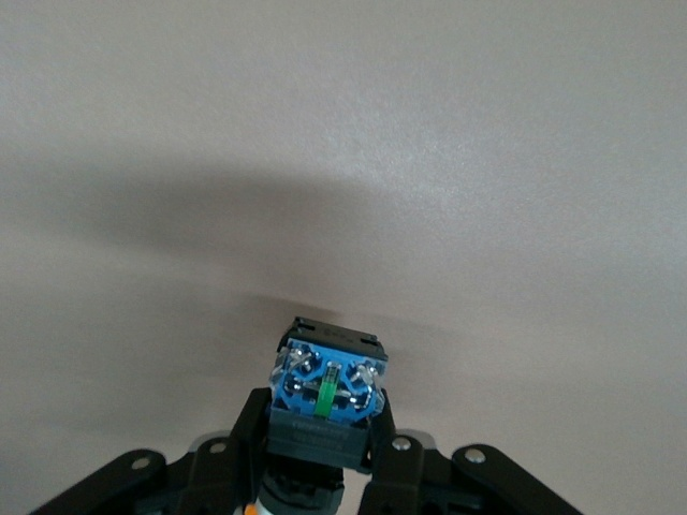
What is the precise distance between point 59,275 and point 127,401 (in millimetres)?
63

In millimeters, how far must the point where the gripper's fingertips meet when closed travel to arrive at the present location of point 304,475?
37

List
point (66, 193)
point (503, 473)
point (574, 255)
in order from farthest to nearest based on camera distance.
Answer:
point (574, 255), point (66, 193), point (503, 473)

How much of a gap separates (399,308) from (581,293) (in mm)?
87

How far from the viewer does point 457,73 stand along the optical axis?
173 millimetres

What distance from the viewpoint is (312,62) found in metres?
0.168

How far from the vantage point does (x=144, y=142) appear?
168mm

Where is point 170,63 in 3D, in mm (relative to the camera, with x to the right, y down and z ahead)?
(-70, -78, 164)

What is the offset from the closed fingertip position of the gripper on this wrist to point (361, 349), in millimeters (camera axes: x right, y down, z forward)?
(16, -31, -31)

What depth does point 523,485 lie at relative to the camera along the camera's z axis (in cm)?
9.6

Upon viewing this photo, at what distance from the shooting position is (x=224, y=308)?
18.3 cm

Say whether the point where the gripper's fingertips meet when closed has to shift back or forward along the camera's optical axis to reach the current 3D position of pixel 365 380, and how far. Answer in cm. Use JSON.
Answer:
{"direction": "back", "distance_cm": 3.7}

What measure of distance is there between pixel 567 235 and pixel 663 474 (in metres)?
0.143

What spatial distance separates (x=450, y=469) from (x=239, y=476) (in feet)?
0.186

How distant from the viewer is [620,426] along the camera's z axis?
0.686ft

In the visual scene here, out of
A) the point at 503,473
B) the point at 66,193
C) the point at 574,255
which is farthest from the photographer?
the point at 574,255

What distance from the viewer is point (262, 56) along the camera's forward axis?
0.545ft

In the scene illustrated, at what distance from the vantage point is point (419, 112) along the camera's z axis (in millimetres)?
175

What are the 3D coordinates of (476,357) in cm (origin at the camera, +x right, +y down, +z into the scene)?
(6.2, 4.7, 19.6)

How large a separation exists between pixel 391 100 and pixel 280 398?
0.409 ft

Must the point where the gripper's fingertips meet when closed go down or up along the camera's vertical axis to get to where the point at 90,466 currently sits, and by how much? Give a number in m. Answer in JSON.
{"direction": "down", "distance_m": 0.037}

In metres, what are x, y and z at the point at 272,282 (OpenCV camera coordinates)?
(-0.032, 0.010, 0.183)

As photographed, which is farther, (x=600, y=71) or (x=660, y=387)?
(x=660, y=387)

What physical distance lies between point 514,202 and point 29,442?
0.244 metres

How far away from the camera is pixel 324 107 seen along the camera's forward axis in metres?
0.171

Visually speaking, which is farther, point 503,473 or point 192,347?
point 192,347

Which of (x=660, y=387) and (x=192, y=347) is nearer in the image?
(x=192, y=347)
